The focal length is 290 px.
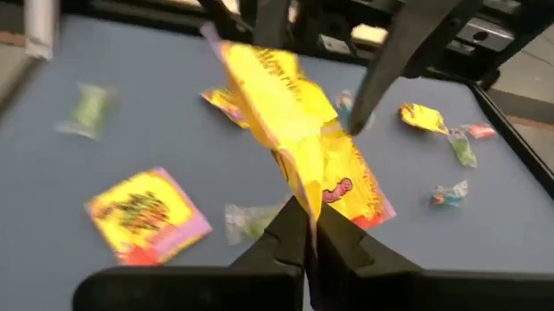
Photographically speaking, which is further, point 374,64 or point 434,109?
point 434,109

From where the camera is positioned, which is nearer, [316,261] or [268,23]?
[316,261]

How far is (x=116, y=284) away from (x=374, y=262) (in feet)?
0.155

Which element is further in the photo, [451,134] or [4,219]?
[451,134]

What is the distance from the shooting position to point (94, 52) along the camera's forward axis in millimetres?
377

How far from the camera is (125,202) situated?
0.255 meters

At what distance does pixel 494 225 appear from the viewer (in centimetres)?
36.7

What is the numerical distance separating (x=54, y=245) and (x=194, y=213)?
109 mm

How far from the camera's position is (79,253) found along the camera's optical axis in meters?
0.229

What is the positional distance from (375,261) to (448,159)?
1.442 ft

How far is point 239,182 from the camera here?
31.0 cm

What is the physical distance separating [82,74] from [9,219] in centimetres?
19.0

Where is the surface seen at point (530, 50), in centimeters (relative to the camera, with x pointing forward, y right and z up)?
(357.5, 319.4, 132.7)

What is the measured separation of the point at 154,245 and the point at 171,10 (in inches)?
15.31

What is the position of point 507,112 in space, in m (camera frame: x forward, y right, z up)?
(2.481, 2.013, 0.374)

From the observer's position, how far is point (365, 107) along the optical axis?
11.3 cm

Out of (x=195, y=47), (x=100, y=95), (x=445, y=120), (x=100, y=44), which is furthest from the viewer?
(x=445, y=120)

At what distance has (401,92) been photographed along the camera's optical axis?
513mm

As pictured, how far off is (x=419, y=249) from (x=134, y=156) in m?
0.320

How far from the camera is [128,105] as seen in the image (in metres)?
0.336

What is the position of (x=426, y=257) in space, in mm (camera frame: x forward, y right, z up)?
(311, 163, -111)

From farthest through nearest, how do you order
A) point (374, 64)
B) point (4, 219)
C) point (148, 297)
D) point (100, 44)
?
point (100, 44) > point (4, 219) > point (374, 64) > point (148, 297)

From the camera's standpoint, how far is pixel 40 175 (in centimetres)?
25.9
